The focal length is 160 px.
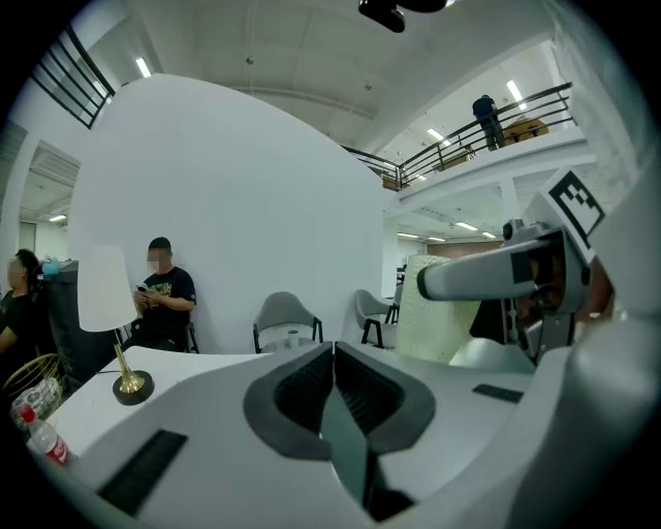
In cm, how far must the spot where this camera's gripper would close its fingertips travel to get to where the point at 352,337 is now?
162.9

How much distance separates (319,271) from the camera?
1.403 meters

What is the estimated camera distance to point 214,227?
1066mm

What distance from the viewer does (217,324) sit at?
1.098 metres

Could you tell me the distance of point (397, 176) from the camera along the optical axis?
3448 mm

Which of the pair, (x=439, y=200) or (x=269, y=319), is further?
(x=439, y=200)

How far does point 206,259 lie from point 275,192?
803 mm

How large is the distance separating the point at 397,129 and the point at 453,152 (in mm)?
2047

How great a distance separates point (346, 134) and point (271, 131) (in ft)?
17.367

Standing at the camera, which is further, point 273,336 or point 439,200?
point 439,200

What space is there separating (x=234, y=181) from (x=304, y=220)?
69.4 centimetres

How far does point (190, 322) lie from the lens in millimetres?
864

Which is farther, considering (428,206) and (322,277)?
(428,206)

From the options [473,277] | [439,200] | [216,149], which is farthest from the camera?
[439,200]

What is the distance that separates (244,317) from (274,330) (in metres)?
0.277

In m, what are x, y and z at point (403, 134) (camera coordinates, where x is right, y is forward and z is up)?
(2.515, 4.241, 4.599)

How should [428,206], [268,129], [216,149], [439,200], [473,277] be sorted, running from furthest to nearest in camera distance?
[428,206]
[439,200]
[268,129]
[216,149]
[473,277]

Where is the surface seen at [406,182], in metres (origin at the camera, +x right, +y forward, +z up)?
(1.946, 3.558, 2.168)

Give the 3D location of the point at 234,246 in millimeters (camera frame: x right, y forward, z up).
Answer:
(-784, 1138, 153)

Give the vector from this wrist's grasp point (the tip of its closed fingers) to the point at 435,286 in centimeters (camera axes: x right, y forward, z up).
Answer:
(6.3, -1.5, 3.9)

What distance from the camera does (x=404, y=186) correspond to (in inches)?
142.07

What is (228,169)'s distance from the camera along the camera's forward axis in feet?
3.497

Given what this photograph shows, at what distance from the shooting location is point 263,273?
123.3cm

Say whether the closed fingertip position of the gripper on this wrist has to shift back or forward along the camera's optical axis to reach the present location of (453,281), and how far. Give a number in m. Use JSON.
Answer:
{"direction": "back", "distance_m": 0.026}

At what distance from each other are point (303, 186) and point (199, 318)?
1468 mm

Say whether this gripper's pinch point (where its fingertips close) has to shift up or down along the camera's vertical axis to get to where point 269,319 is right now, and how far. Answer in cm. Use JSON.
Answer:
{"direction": "down", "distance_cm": 38.8}

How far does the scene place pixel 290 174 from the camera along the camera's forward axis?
1.261 metres
